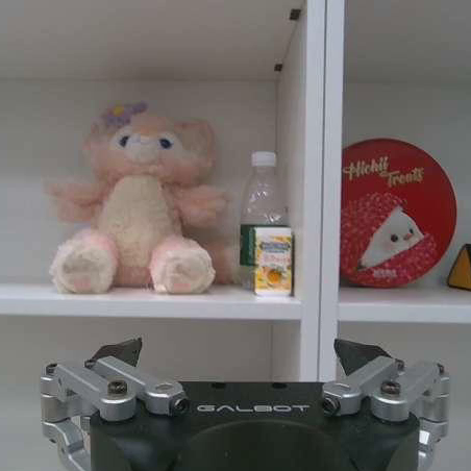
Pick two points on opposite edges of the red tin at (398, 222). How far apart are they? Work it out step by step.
Physical span ≈ 21.0 cm
Endpoints: (398, 141), (398, 286)
Span in pixels = 286 − 141 = 145 px
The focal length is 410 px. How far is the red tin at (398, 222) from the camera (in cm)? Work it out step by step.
Depth = focal length × physical span ÷ span in pixels = 410 × 21.0 ÷ 145 = 59.4 cm
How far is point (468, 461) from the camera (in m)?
0.674
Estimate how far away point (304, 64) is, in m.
0.433
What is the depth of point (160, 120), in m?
0.573
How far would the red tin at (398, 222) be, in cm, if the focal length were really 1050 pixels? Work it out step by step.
Depth = focal length × physical span ÷ span in pixels = 1050 × 21.0 ÷ 145 = 152.1 cm
